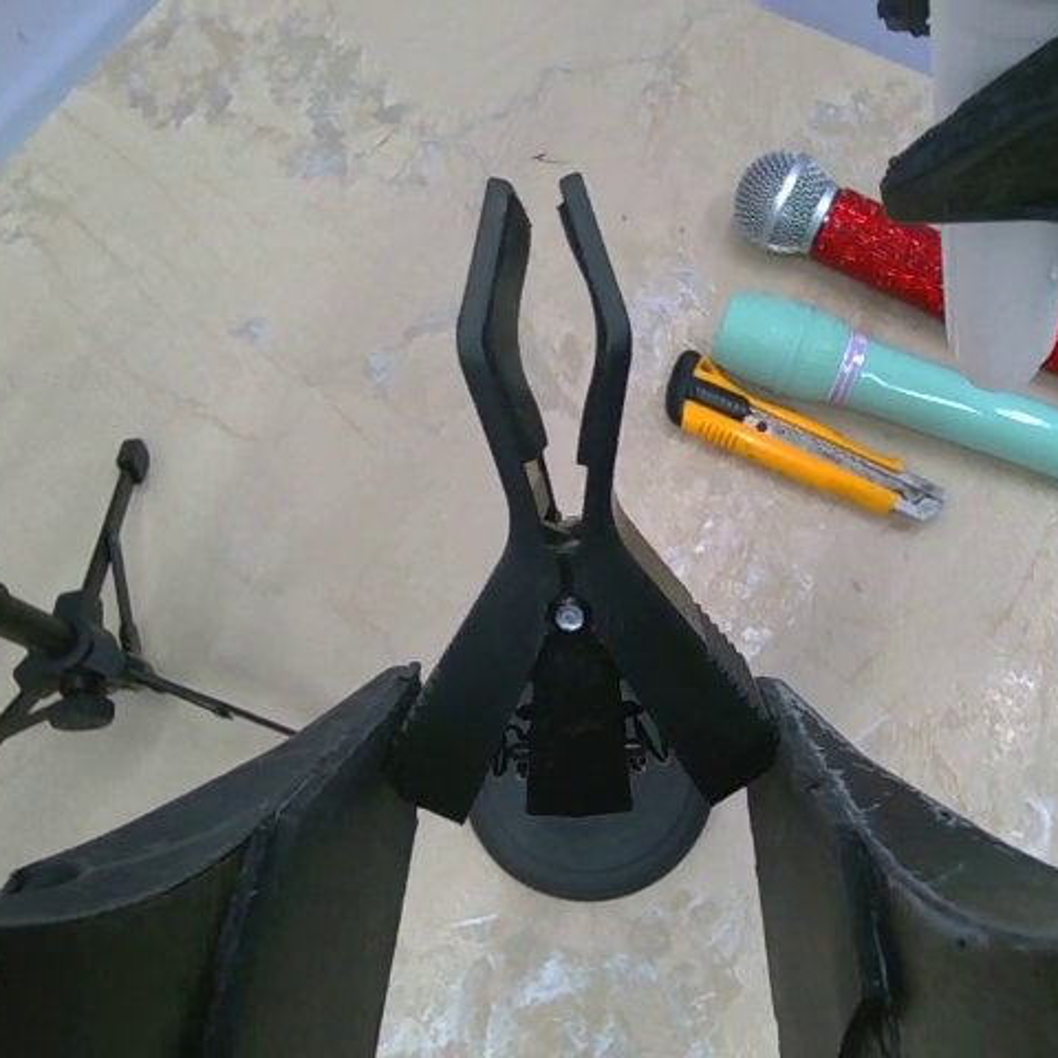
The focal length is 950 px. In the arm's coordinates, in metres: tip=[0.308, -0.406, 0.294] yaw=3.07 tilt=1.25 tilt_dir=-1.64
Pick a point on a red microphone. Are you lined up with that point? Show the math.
Red microphone: pixel (801, 214)
Where the gripper would land if lowered straight down: (587, 692)
Offset right in the image ≈ 0.093 m
Offset up in the image ≈ 0.298 m
Image right, in the arm's axes = (cos(yaw), sin(yaw)) = (cos(3.07), sin(3.07)) = (-0.997, 0.072)
Image up, in the arm's axes = (-sin(yaw), cos(yaw)) = (-0.072, -0.997)
Move = offset right · image right + offset up · image up = 0.093 · (-0.997, 0.072) + 0.298 · (-0.072, -0.997) = (-0.114, -0.290) m
New position = tip + move = (0.308, -0.406) + (-0.114, -0.290) = (0.194, -0.696) m
Length of the move = √((-0.114)² + (-0.290)²) = 0.312 m
Lined up (within 0.02 m)? 0.312 ≥ 0.02, so no
